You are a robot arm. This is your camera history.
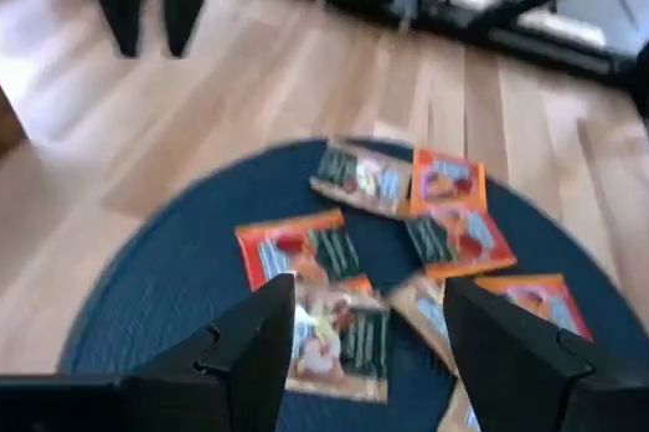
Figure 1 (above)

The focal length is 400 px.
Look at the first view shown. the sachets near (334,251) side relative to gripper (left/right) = left
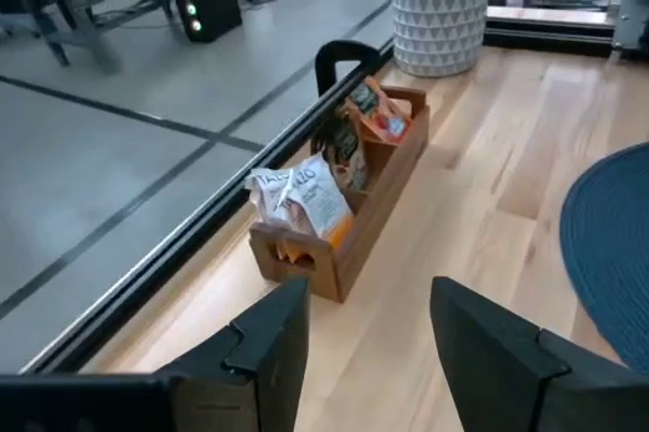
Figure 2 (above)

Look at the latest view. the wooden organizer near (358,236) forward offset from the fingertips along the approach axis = 20.6 centimeters
